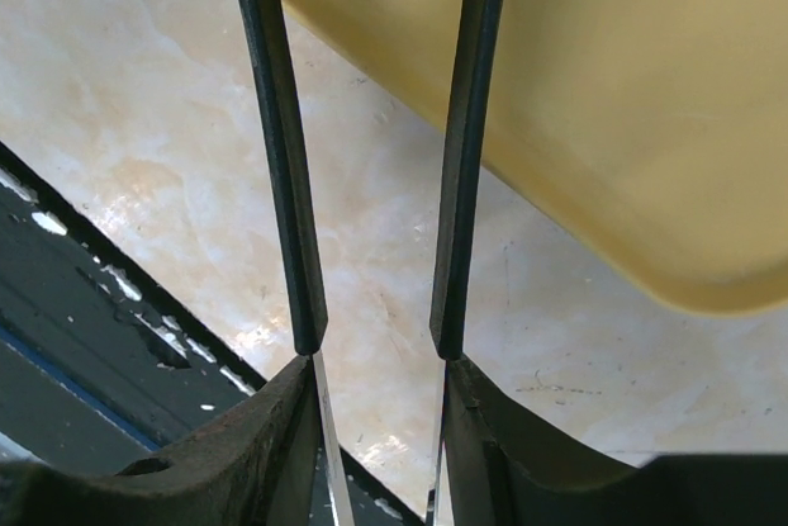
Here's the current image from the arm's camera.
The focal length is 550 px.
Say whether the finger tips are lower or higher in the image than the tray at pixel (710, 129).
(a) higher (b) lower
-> b
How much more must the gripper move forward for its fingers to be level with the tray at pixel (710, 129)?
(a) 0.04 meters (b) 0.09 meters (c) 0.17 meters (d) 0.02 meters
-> a
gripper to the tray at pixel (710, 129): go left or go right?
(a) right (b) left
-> a
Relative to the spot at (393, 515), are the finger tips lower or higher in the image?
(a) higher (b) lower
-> a
